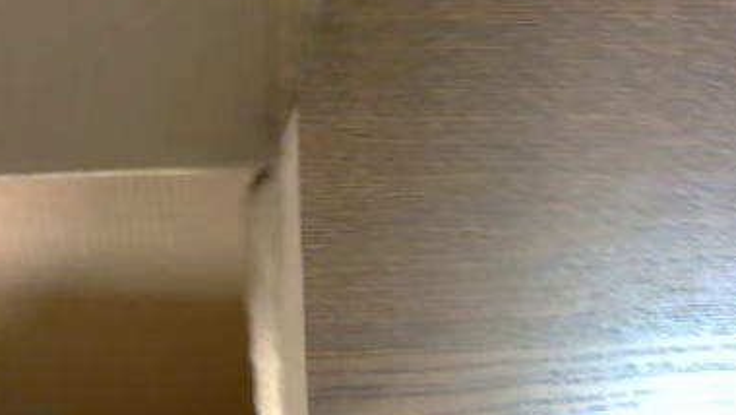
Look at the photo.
The actual distance between the surface at column 446, row 390 and the surface at column 490, row 239 is close to 6 cm.
Relative to the camera, the surface at column 370, row 171 sits at a depth of 21 cm.
Measured point to point, the surface at column 645, row 144 and the surface at column 529, row 243 are 5 cm apart.
Between the surface at column 332, row 255 and the surface at column 370, row 171, the distance is 3 cm.
